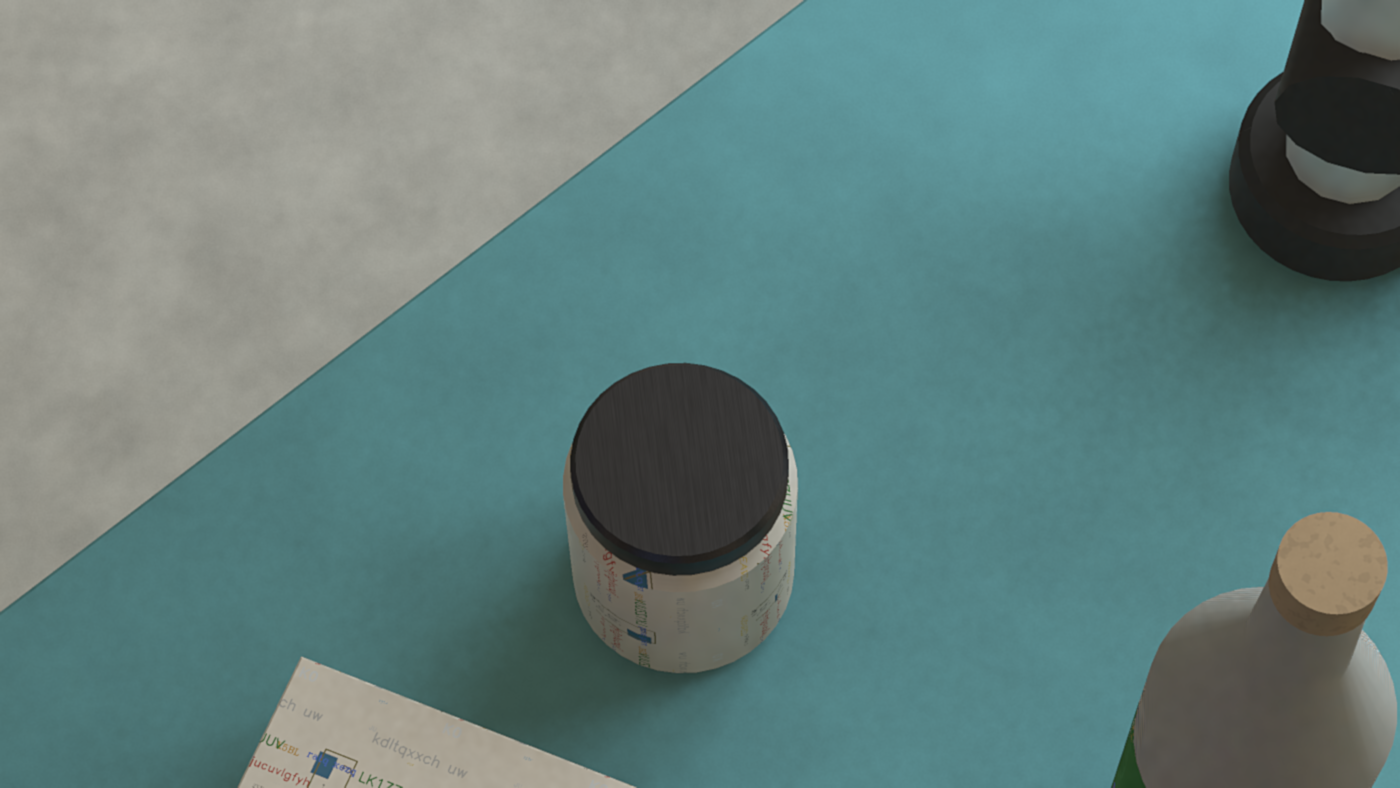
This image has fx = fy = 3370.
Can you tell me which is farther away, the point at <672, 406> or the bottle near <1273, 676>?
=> The point at <672, 406>
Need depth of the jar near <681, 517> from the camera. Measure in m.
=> Roughly 1.14 m
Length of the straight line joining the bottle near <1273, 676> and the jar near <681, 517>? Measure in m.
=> Roughly 0.25 m
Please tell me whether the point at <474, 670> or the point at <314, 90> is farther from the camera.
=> The point at <314, 90>
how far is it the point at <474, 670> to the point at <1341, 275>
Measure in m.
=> Roughly 0.36 m
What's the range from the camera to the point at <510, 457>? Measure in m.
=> Roughly 1.26 m
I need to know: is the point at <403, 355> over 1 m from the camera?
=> Yes
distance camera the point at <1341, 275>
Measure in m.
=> Roughly 1.28 m
